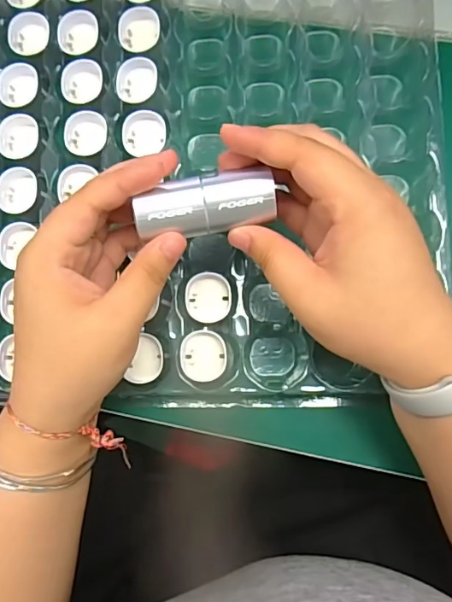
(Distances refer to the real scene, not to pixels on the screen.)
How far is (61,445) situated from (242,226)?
147mm

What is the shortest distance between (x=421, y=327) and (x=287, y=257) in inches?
2.63

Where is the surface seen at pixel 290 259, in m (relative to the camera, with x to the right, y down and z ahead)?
(0.030, -0.020, 0.240)

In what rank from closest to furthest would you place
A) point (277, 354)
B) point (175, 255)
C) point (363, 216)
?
point (363, 216) < point (175, 255) < point (277, 354)

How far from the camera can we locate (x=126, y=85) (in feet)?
1.096

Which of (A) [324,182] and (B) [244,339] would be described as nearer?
(A) [324,182]

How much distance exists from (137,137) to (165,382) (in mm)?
163

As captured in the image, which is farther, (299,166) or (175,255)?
(175,255)

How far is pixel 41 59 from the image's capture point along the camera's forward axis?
32.3cm

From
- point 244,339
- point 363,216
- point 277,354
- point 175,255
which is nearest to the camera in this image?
point 363,216

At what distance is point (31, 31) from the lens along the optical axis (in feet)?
1.114

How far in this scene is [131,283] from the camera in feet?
0.796

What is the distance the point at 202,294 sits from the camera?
0.317 meters

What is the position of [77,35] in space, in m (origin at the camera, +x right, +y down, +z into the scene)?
(-0.102, -0.181, 0.336)

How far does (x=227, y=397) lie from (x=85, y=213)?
0.448ft

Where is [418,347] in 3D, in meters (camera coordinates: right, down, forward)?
(0.084, 0.020, 0.226)

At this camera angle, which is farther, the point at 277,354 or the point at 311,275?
the point at 277,354

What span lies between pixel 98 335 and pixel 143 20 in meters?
0.226

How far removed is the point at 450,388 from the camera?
0.233 m

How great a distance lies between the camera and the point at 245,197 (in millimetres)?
249

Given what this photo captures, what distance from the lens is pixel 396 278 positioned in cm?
22.1

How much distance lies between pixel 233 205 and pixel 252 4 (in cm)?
21.0

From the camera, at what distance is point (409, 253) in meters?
0.222
